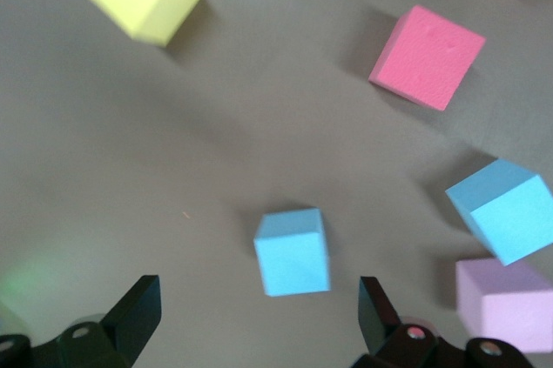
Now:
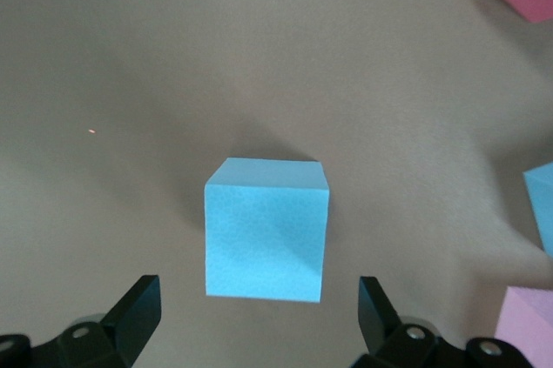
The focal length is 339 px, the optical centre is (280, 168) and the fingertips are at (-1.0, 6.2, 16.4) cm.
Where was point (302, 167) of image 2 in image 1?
[307, 214]
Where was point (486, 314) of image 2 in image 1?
[447, 281]
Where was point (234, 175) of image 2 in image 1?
[269, 229]
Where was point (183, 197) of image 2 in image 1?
[241, 240]
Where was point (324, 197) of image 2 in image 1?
[315, 236]
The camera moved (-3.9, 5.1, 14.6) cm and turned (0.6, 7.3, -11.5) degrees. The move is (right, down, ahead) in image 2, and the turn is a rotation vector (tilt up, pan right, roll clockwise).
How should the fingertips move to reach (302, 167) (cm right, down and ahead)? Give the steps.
Match in image 1: (307, 214)
Lens distortion: small
Without the rotation = (307, 214) rotated by (-0.6, -7.3, 11.5) degrees = (254, 218)
Parallax in y = 218 - 167 = 51 px
Pixels from centre = 218 - 168 = 50 px
Depth = (focal length * move down - pixels from centre * move ahead) / parallax = (339 * 5.1 - 50 * 14.6) / 51 = (1728.9 - 730) / 51 = 998.9 / 51 = 19.6 cm
Right of the camera = (x - centre x) * depth / focal length = (302 - 280) * 19.6 / 339 = 1.3 cm
Down from the camera = (y - centre y) * depth / focal length = (167 - 168) * 19.6 / 339 = -0.1 cm
From the fingertips = (right, down, depth) - fingertips = (1.3, -0.1, 19.6) - (-1.0, 6.2, 16.4) = (2.3, -6.3, 3.2) cm
If I closed now, would that point be between the fingertips? no
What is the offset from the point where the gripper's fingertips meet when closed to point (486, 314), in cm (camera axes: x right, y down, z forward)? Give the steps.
Match in image 1: (447, 281)
Lens distortion: small
Without the rotation = (447, 281) rotated by (-0.6, -7.3, 11.5) degrees = (373, 305)
Parallax in x = 373 - 486 = -113 px
Pixels from centre = 373 - 280 = 93 px
Depth = (focal length * move right - pixels from centre * move ahead) / parallax = (339 * (-3.9) - 93 * 14.6) / (-113) = (-1322.1 - 1357.8) / (-113) = -2679.9 / (-113) = 23.7 cm
Right of the camera: about 14.6 cm
Down from the camera: about 10.4 cm
From the fingertips = (right, down, depth) - fingertips = (14.6, 10.4, 23.7) - (-1.0, 6.2, 16.4) = (15.6, 4.2, 7.3) cm
If I closed now, would that point be between the fingertips? no
